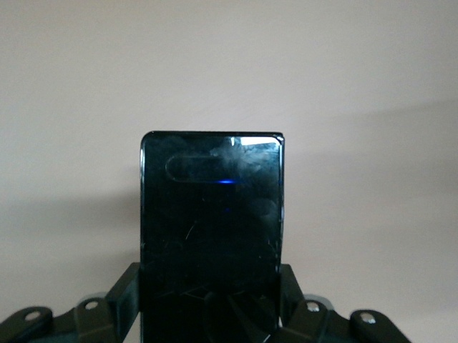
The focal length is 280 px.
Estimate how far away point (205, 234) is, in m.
0.132
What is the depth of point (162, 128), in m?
0.253
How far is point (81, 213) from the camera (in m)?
0.246
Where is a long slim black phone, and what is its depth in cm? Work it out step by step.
Location: (212, 185)
Endpoints: (141, 237), (281, 237)
Apparent span = 281 - 141 = 140 px
Actual span ~ 6.7 cm
Depth = focal length * actual span / apparent span = 280 * 6.7 / 140 = 13.4 cm
